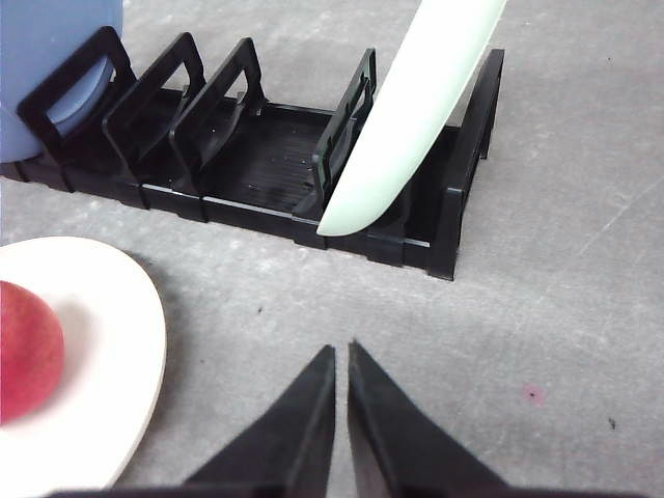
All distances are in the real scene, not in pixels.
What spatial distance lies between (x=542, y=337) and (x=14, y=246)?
33.2 centimetres

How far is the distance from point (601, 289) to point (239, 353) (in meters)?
0.21

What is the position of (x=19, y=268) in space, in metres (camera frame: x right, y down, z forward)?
(-0.216, 0.014, 0.317)

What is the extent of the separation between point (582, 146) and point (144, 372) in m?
0.32

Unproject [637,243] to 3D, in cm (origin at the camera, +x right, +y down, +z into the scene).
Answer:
(17.6, -0.3, 28.0)

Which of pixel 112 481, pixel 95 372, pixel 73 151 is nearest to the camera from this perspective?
pixel 112 481

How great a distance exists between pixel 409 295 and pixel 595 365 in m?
0.10

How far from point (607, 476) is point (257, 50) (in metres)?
0.43

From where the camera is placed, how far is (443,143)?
0.31 meters

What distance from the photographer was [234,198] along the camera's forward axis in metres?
0.34

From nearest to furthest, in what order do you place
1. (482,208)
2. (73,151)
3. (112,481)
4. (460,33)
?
(460,33) → (112,481) → (482,208) → (73,151)

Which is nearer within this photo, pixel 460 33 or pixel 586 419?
pixel 460 33

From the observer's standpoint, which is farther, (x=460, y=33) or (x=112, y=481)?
(x=112, y=481)

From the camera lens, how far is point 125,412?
0.811 feet

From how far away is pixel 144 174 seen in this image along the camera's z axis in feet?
1.10

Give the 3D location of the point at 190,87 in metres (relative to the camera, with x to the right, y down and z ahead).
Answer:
(-0.117, -0.125, 0.367)

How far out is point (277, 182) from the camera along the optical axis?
0.34 m

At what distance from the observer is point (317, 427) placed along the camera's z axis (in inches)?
3.34

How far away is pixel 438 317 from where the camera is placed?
0.881 ft

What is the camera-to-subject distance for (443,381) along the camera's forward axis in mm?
248

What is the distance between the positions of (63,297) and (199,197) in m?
0.11

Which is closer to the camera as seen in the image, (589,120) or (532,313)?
(532,313)

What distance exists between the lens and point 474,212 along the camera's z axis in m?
0.31
